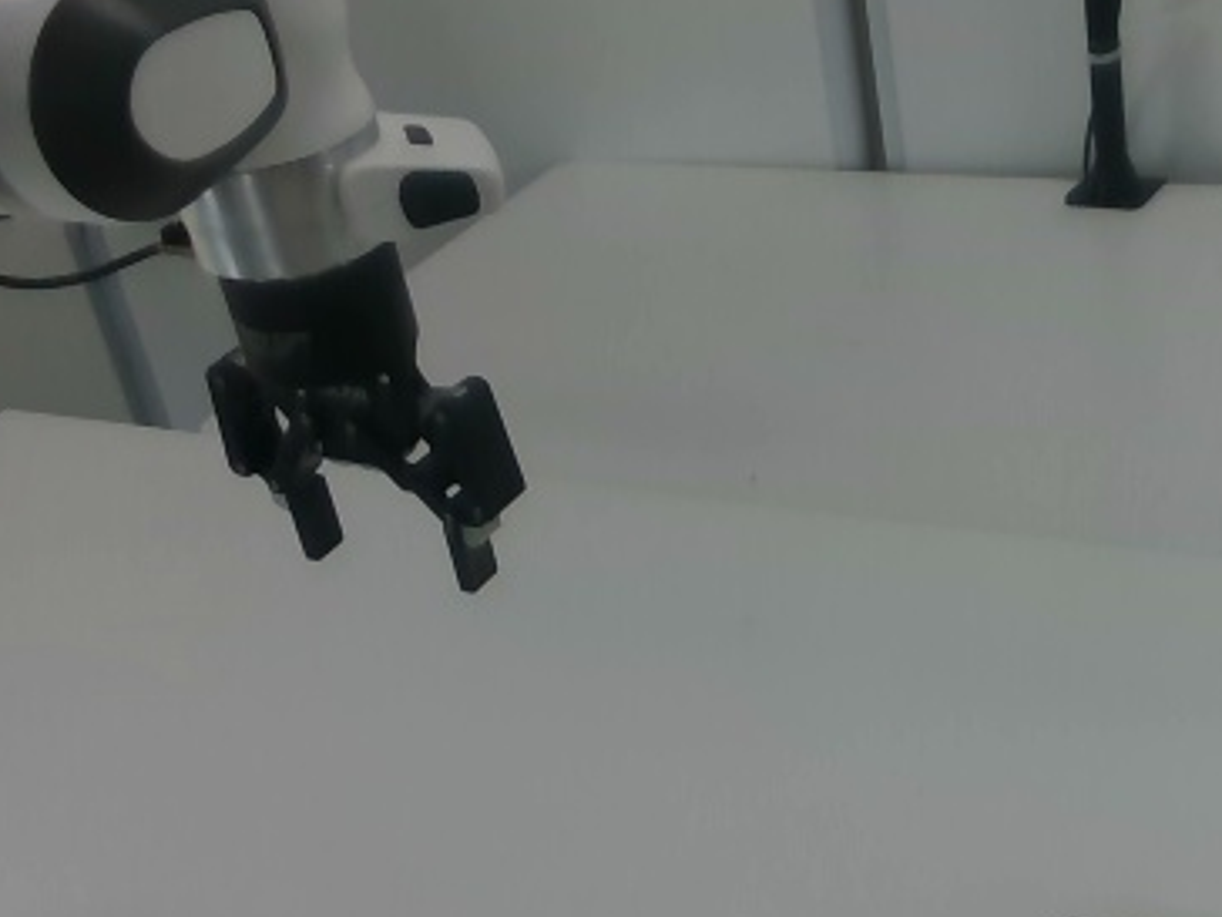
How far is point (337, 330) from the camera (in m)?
0.85
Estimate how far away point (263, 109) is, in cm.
75.8
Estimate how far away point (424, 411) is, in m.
0.89
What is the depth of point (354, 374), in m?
0.87
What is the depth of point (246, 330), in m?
0.86
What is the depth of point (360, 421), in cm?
89.4
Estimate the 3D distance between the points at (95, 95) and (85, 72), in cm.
0.8
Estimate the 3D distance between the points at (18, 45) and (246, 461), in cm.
28.5
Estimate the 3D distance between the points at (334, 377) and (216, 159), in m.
0.14
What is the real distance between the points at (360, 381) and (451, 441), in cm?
4.8
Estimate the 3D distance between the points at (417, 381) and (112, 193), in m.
0.19
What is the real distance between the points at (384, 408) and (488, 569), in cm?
9.0
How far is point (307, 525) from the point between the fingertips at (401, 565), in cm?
4.9
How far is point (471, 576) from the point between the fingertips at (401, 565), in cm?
5.0
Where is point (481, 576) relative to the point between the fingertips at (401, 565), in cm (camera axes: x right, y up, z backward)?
4.4, -0.5, 3.4
